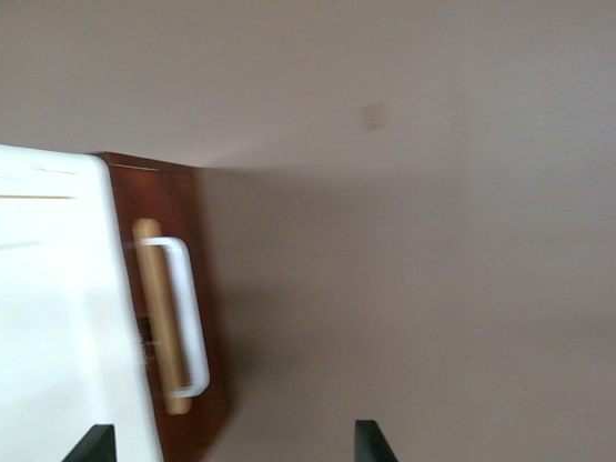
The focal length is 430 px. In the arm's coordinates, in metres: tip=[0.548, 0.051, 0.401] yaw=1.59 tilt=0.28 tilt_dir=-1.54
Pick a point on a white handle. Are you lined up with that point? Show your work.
White handle: at (175, 249)
Going straight down, the gripper lands at: (338, 261)
Offset right in the picture ≈ -0.166 m
Offset up in the picture ≈ 0.026 m
Picture right, in the arm's axes = (cos(yaw), sin(yaw)) = (cos(1.59), sin(1.59)) = (-0.019, 1.000)
Picture up, in the arm's axes = (-sin(yaw), cos(yaw)) = (-1.000, -0.019)
Move = offset right * picture right + offset up * picture up = -0.166 * (-0.019, 1.000) + 0.026 * (-1.000, -0.019) = (-0.023, -0.166) m
New position = tip + move = (0.548, 0.051) + (-0.023, -0.166) = (0.525, -0.115) m
Distance to move = sqrt((-0.023)^2 + (-0.166)^2) = 0.168 m
Lined up (within 0.02 m)? 0.168 >= 0.02, so no
